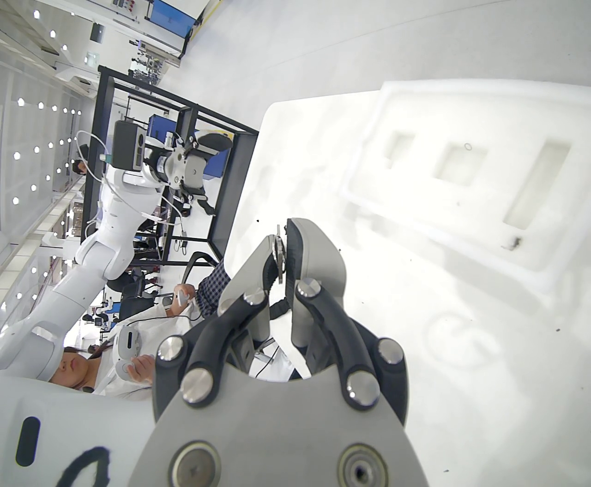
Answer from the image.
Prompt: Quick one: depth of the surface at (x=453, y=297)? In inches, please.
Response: I'd estimate 11.3 inches.

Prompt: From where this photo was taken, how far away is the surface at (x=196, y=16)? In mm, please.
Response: Approximately 3975 millimetres.

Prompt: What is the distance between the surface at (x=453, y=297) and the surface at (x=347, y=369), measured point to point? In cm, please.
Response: Best guess: 30.9 centimetres.

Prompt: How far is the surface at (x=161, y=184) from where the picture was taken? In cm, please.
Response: Roughly 44.4 centimetres.

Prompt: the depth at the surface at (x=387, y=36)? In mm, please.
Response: It's roughly 1050 millimetres from the lens.

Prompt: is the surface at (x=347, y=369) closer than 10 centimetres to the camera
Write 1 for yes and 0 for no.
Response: 1

